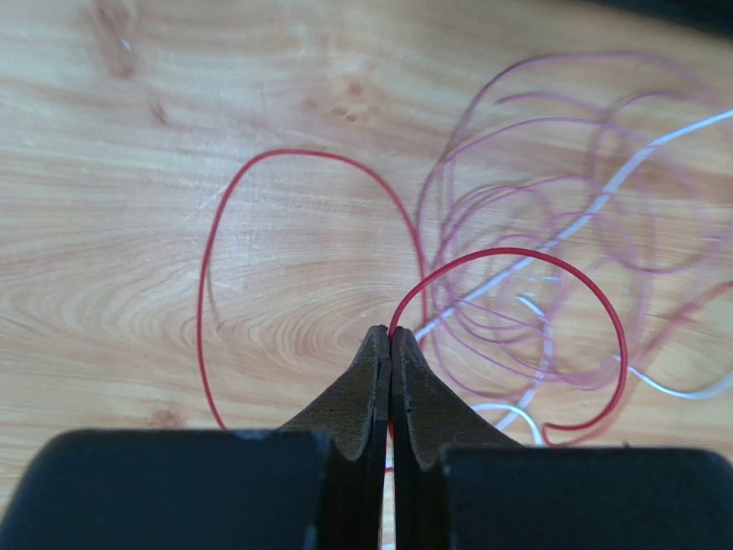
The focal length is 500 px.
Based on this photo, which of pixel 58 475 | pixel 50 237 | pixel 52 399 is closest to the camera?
pixel 58 475

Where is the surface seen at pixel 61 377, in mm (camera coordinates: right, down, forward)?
(-140, 47, 233)

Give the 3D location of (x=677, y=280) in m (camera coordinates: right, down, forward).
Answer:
(0.156, 0.003, 0.238)

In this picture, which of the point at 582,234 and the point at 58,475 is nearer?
the point at 58,475

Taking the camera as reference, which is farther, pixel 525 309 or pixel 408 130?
pixel 525 309

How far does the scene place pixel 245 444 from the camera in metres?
0.033

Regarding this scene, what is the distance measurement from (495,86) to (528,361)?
133 mm

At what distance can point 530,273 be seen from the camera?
0.760ft

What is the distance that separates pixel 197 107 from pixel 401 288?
0.114m

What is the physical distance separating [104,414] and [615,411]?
0.261 metres

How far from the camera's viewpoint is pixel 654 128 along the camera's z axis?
0.214m

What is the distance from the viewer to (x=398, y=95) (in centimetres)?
20.4

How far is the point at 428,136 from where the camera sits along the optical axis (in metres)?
0.209

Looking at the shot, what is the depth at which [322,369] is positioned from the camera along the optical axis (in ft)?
0.790

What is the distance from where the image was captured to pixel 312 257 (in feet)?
0.731

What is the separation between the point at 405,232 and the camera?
0.222 metres

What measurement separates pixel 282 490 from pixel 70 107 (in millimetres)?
215
